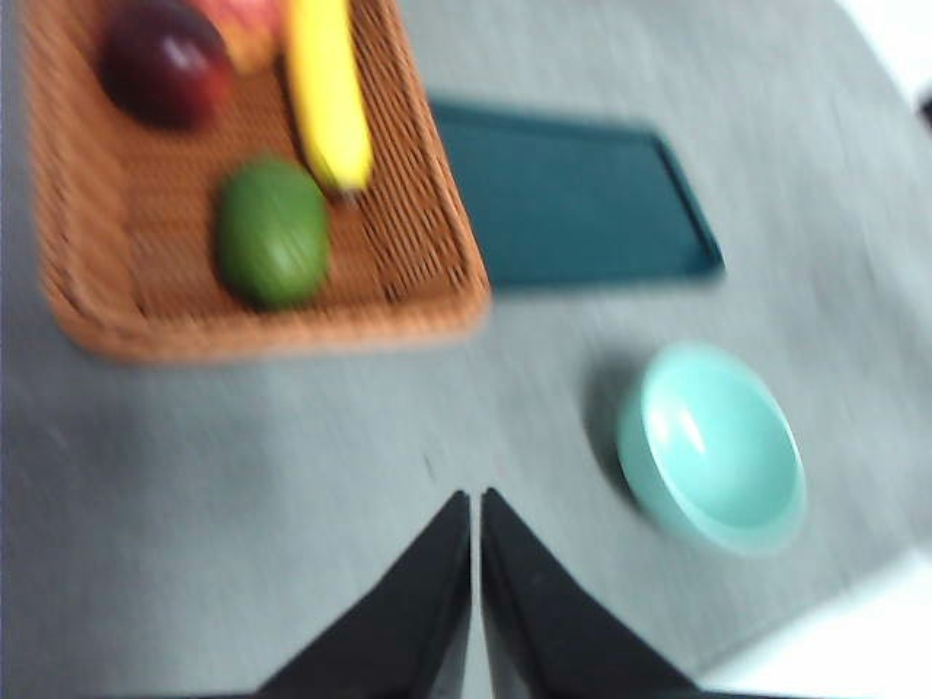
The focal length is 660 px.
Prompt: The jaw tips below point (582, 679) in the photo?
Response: No.

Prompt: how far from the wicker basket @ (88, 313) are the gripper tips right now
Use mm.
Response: 203 mm.

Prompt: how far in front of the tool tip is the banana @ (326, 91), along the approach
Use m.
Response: 0.300 m.

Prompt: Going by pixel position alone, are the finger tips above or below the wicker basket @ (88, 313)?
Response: Below.

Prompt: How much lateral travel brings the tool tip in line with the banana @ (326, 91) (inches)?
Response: Left: 3.4 in.

